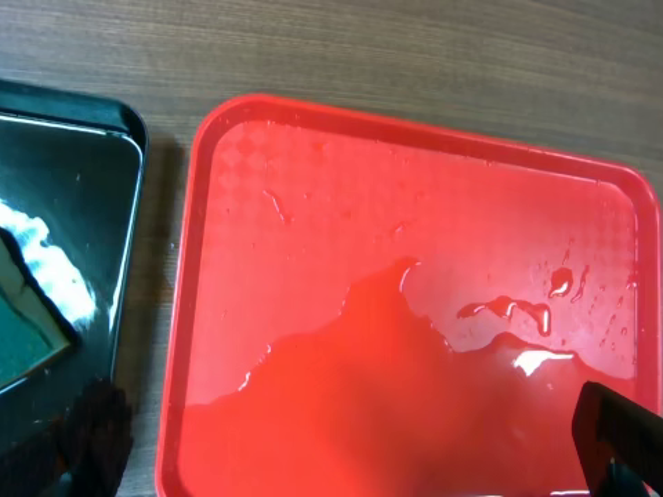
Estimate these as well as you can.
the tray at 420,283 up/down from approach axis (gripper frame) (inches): 4.1 down
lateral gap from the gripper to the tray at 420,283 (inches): 2.1 to the right
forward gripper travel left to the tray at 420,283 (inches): 9.1
